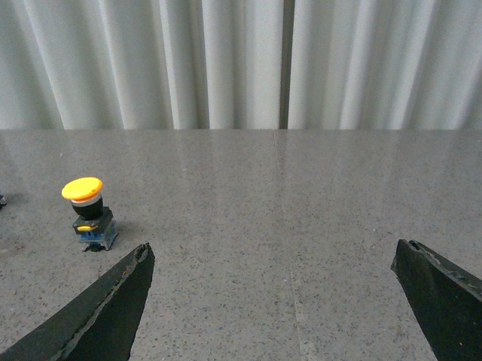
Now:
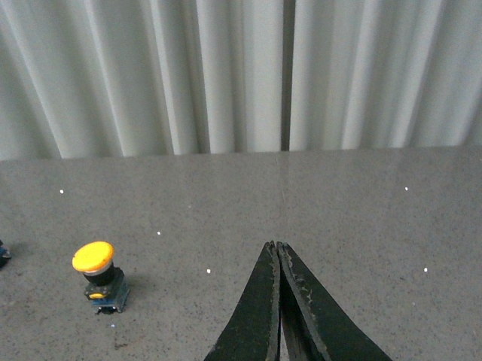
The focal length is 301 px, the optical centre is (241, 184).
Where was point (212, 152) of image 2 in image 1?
[211, 128]
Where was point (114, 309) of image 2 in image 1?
[102, 246]
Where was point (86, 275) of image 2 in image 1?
[74, 206]
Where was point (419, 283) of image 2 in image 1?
[406, 237]
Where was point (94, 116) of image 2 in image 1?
[97, 89]
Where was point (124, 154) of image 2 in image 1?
[125, 127]
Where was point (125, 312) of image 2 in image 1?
[111, 250]
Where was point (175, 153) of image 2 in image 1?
[175, 127]
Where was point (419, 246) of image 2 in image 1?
[409, 208]
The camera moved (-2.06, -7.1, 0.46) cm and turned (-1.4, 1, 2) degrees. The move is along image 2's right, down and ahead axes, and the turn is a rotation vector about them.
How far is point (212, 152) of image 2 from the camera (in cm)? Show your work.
Same point in image 1: (211, 128)
Lens distortion: small
With the camera's turn undone = (211, 128) rotated by (1.4, -1, -2) degrees = (203, 121)
Shift in y = 121 - 152 = -31 px
Pixels from centre = 121 - 184 = -63 px
Depth = (focal length × move down - pixels from centre × move ahead) / shift = (301 × (-7.1) - (-63) × 0.46) / (-31) = (-2137.1 - (-28.98)) / (-31) = -2108.12 / (-31) = 68.0 cm
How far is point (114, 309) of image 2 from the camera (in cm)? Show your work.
Same point in image 1: (102, 246)
Lens distortion: small
With the camera's turn undone = (102, 246) rotated by (1.4, -1, -2) degrees = (98, 244)
Shift in y = 244 - 309 = -65 px
Pixels from centre = 244 - 184 = 60 px
Depth = (focal length × move down - pixels from centre × move ahead) / shift = (301 × (-7.1) - 60 × 0.46) / (-65) = (-2137.1 - 27.6) / (-65) = -2164.7 / (-65) = 33.3 cm
